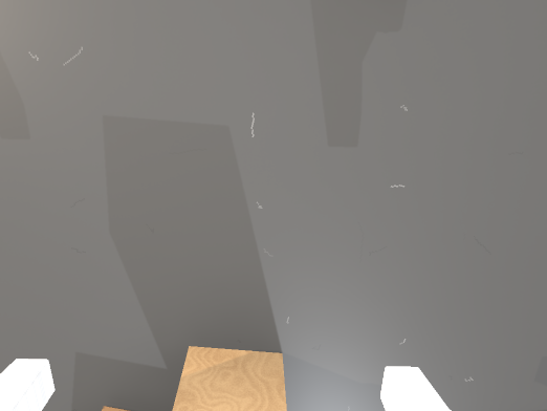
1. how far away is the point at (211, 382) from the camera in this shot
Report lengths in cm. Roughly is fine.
~13 centimetres
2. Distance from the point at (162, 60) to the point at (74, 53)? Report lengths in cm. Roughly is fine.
~3 centimetres
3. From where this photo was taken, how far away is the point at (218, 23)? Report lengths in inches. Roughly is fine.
~5 inches
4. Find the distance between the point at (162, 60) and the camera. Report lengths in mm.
~117 millimetres
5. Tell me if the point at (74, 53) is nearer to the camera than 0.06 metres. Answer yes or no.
no
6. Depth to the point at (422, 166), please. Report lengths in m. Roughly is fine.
~0.13 metres
